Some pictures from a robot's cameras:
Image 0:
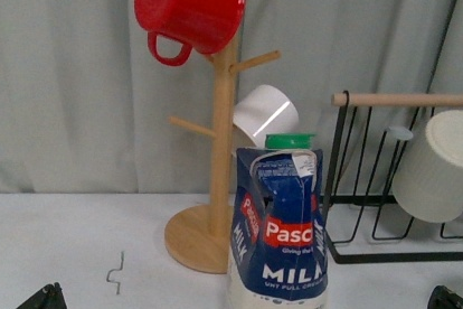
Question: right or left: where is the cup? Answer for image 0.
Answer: right

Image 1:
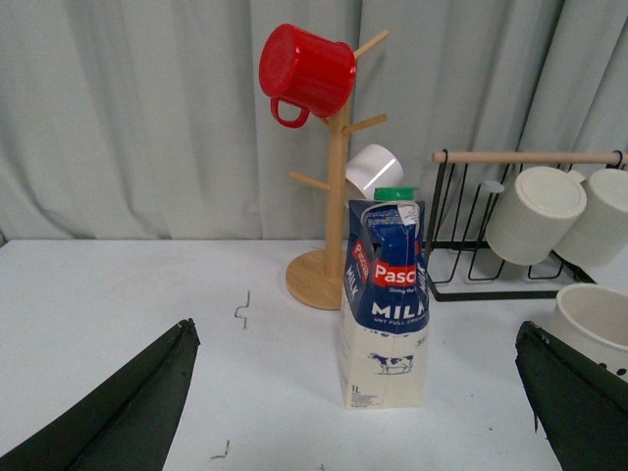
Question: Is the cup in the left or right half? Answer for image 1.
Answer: right

